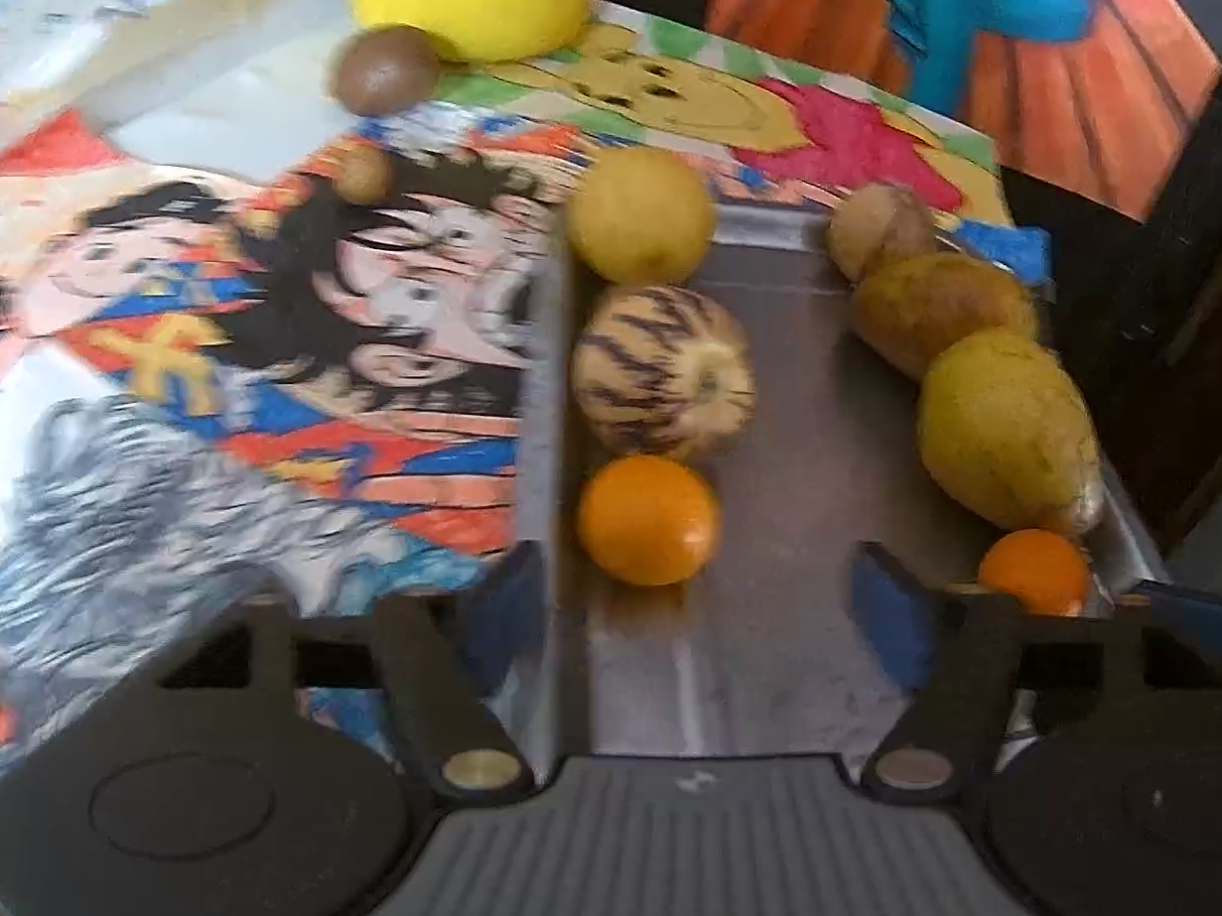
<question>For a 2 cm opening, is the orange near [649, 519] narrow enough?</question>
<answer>nope</answer>
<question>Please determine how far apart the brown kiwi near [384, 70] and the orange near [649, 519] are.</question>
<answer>0.298 m</answer>
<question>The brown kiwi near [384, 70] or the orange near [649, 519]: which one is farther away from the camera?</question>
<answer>the brown kiwi</answer>
